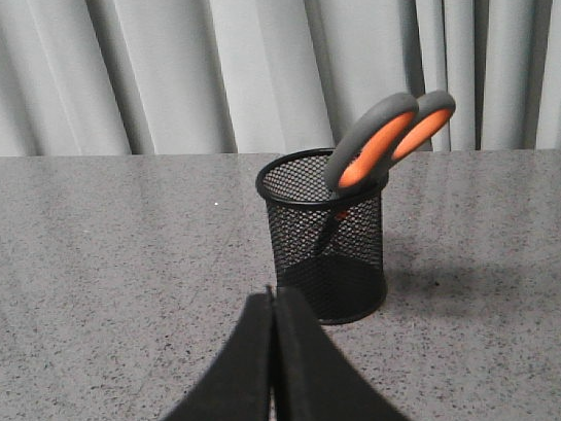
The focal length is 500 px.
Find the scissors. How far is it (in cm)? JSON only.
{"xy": [400, 123], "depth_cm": 25.3}
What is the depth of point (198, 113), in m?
0.66
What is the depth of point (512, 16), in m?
0.52
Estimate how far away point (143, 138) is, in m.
0.71
